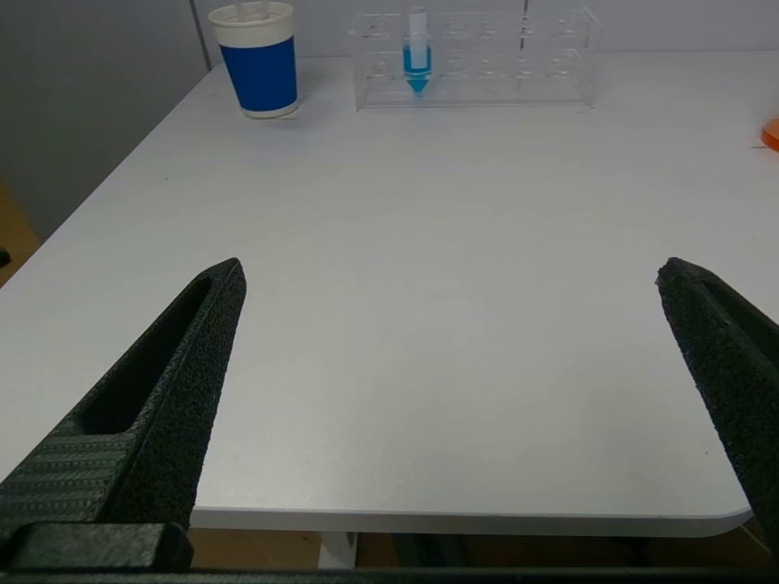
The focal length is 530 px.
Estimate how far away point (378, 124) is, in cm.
51.5
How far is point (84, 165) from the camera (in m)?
0.850
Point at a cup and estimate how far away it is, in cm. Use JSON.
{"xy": [255, 41], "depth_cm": 47.5}
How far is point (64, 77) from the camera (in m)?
0.747
